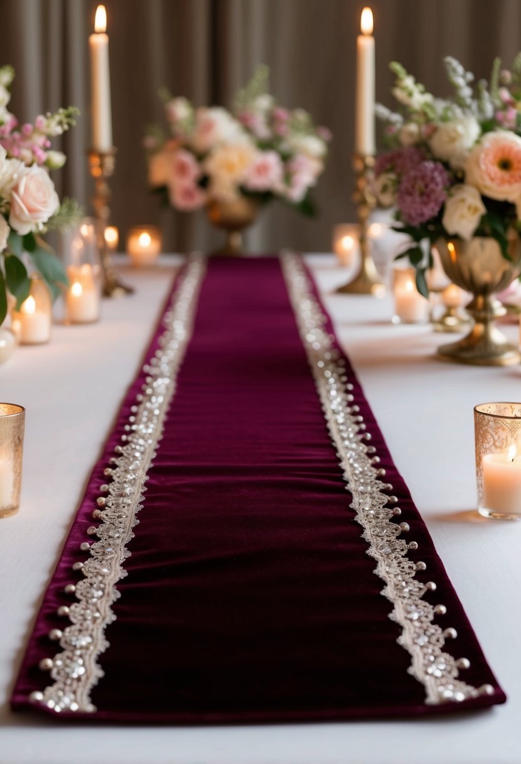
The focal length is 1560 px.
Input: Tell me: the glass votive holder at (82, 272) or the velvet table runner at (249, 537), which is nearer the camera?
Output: Depth-wise, of the glass votive holder at (82, 272) and the velvet table runner at (249, 537), the nearer is the velvet table runner.
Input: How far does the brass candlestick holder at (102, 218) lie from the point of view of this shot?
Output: The distance between the lens and the brass candlestick holder at (102, 218) is 3.05 m.
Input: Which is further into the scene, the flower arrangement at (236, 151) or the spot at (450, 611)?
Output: Between the spot at (450, 611) and the flower arrangement at (236, 151), the one that lies farther from the camera is the flower arrangement at (236, 151).
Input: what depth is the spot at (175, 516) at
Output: The range from the camera to the spot at (175, 516) is 1.85 m.
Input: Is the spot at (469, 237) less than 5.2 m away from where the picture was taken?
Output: yes
